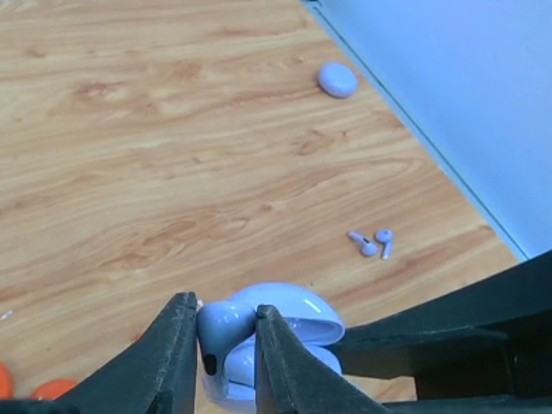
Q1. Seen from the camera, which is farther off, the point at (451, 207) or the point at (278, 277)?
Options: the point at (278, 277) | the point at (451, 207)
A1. the point at (451, 207)

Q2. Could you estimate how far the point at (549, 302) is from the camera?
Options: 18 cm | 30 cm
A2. 18 cm

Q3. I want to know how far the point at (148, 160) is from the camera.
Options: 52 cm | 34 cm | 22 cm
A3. 52 cm

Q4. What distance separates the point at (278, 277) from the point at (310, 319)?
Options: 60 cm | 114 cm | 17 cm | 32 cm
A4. 32 cm

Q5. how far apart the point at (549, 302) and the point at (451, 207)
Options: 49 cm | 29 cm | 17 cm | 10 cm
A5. 49 cm

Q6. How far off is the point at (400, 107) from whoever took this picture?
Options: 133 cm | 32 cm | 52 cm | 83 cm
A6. 83 cm

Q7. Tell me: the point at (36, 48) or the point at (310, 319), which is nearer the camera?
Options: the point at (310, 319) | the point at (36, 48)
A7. the point at (310, 319)

